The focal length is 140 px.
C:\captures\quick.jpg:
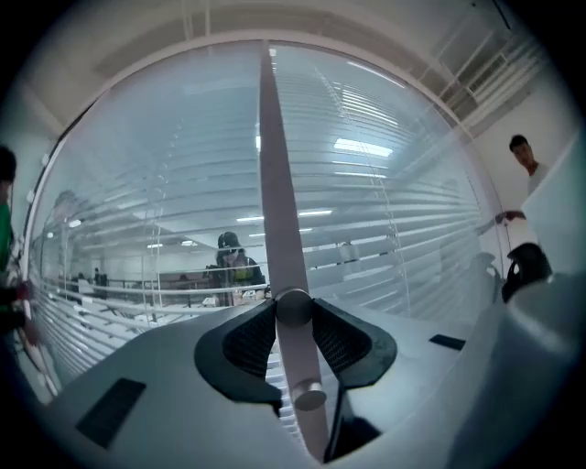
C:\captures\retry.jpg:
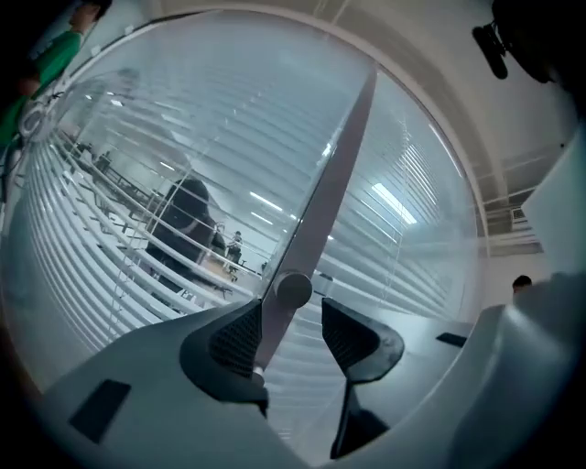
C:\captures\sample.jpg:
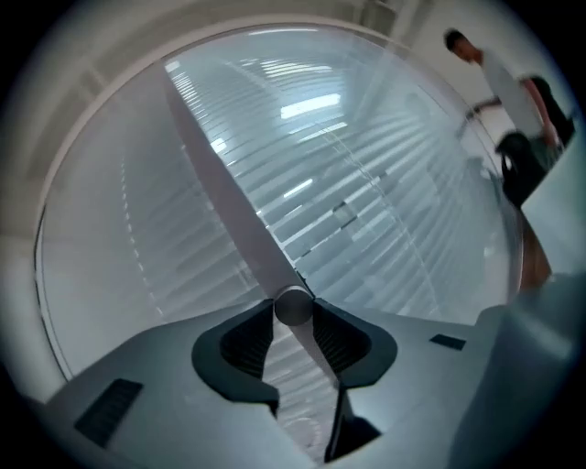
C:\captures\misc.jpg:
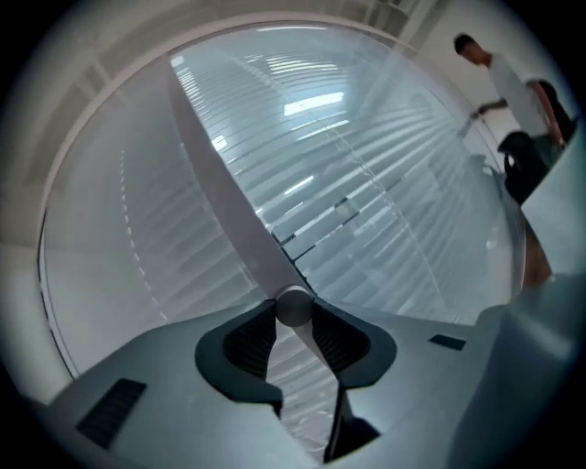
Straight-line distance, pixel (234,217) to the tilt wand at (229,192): 23mm.
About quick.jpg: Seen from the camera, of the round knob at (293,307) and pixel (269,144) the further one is pixel (269,144).
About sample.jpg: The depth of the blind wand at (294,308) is 96mm.
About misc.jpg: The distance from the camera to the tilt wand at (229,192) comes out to 109mm.
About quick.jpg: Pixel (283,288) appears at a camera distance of 106mm.
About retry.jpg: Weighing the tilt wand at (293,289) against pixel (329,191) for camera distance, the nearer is the tilt wand at (293,289).
